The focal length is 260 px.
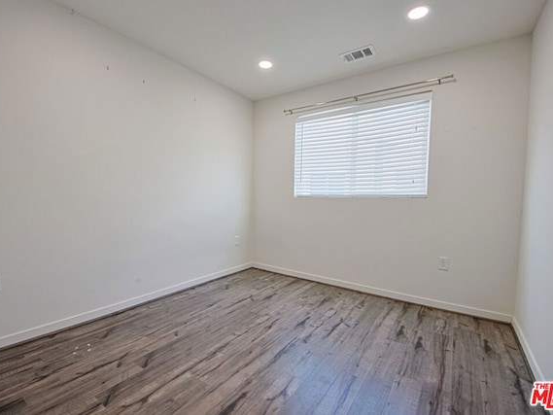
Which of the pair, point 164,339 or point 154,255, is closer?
point 164,339

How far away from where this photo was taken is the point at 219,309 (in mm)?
2560

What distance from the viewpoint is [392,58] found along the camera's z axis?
9.07 feet

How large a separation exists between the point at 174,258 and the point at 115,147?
1312 millimetres

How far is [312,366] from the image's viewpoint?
5.72ft

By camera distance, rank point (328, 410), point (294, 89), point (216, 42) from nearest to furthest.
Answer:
point (328, 410)
point (216, 42)
point (294, 89)

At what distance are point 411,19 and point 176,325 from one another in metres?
3.20

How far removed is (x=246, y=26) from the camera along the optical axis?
224 centimetres

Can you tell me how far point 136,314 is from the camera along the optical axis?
7.87ft

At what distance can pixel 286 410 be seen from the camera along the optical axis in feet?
4.47

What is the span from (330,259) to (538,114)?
2.30 m

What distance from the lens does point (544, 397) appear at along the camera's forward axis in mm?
1450

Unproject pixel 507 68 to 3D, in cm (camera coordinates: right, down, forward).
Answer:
(203, -122, 239)

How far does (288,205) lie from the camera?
3.76 meters

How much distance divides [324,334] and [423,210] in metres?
1.64

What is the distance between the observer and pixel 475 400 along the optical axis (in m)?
1.49

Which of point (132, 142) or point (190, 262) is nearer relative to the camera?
point (132, 142)

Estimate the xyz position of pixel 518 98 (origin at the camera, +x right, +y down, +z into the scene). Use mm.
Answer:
(2090, -943, 2357)

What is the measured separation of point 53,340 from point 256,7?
297cm

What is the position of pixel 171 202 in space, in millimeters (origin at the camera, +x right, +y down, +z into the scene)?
(-1180, -53, 2877)

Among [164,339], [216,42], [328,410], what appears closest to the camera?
[328,410]

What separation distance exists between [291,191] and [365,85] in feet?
5.24
